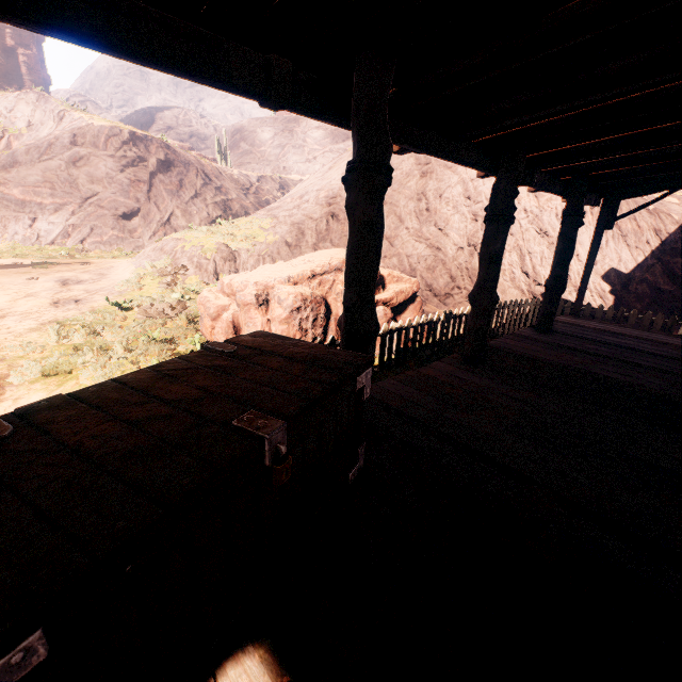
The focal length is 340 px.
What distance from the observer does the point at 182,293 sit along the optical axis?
40.4ft

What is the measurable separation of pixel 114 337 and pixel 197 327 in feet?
5.86

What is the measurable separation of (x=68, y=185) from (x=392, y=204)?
24844 mm

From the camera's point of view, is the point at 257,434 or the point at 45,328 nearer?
the point at 257,434

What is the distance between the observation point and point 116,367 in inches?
222

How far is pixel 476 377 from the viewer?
418 centimetres

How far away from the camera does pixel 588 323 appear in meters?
7.30

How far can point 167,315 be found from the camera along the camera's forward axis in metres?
8.77

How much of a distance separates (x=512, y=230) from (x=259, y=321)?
10.5m

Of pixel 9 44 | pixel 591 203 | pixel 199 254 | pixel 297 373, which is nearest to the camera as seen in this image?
pixel 297 373

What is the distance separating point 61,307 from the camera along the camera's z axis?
32.2 feet

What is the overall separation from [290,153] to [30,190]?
1425 inches

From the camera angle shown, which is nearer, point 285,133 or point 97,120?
point 97,120

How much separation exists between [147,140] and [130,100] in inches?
2467

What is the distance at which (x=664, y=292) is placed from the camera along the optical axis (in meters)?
11.6

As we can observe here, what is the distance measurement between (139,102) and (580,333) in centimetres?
9763

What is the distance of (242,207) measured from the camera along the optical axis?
3216 cm

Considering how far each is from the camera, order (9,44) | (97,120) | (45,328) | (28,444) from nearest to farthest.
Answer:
(28,444), (45,328), (97,120), (9,44)

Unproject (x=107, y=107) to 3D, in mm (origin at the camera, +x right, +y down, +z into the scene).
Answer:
(-48101, -48101, 70125)

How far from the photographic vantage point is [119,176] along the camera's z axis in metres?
26.2

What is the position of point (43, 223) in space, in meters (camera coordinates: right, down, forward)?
(-20.65, -8.16, 23.64)

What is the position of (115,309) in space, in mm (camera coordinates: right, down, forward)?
(-6558, -915, 9922)

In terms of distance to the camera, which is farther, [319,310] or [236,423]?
[319,310]
